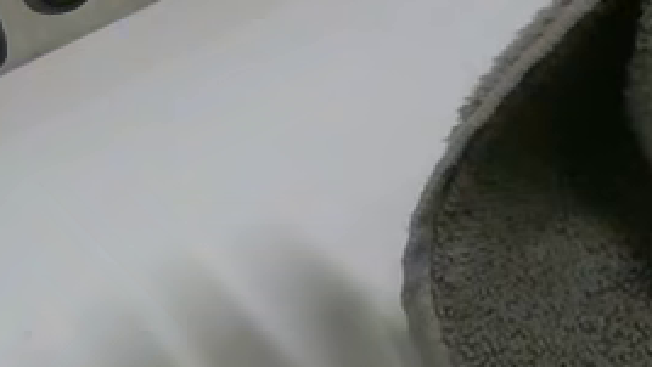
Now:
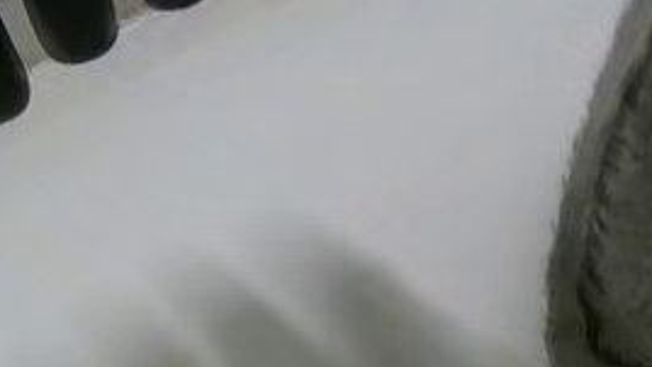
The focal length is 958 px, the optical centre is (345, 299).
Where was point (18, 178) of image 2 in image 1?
[69, 148]
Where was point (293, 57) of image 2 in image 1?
[333, 40]
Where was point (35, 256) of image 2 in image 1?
[87, 223]
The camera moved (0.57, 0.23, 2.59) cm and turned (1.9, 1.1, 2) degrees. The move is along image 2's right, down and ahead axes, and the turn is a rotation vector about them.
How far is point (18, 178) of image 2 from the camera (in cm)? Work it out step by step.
Match in image 1: (69, 148)
Lens distortion: small
Without the rotation = (69, 148) rotated by (-1.9, -1.1, -2) degrees = (46, 190)
Parallax in x = 46 − 18 = 28 px
Pixels from centre = 46 − 345 = -299 px
Depth = (focal length × move right − pixels from centre × move ahead) ÷ parallax = (958 × 0.57 − (-299) × 2.59) ÷ 28 = (546.06 − (-774.41)) ÷ 28 = 1320.47 ÷ 28 = 47.2 cm
